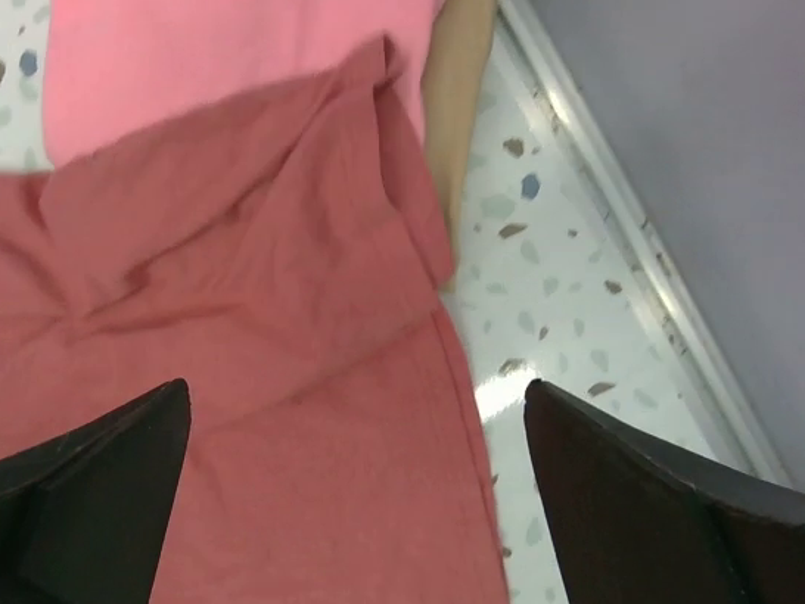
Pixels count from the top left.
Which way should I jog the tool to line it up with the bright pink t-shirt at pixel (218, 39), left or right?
Hmm, left.
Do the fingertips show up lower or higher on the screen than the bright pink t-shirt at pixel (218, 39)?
The fingertips are lower in the image.
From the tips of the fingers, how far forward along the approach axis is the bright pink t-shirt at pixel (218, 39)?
235 mm ahead.
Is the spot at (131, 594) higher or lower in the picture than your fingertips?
The spot at (131, 594) is lower in the picture.
